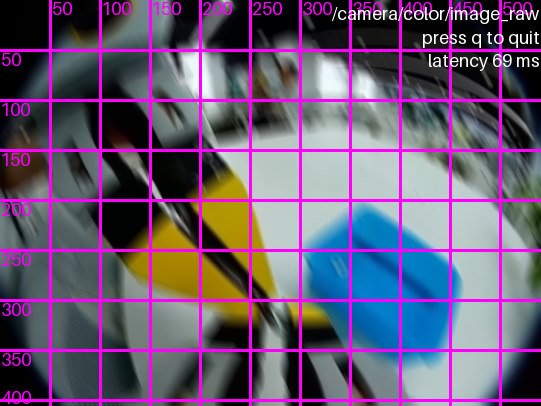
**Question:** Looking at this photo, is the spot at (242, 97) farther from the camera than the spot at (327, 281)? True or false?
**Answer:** True

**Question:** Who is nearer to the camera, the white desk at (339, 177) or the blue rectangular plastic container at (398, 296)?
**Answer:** The blue rectangular plastic container

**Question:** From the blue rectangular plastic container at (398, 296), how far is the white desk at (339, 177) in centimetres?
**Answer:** 29.2 centimetres

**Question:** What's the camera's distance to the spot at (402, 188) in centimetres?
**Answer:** 35.9 centimetres

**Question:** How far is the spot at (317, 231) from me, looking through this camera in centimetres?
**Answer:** 25.8 centimetres

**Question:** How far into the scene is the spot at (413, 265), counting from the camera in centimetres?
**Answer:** 16.9 centimetres

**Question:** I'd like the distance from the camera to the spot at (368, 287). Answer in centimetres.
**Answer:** 17.8 centimetres

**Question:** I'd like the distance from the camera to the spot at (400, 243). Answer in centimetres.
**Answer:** 18.1 centimetres

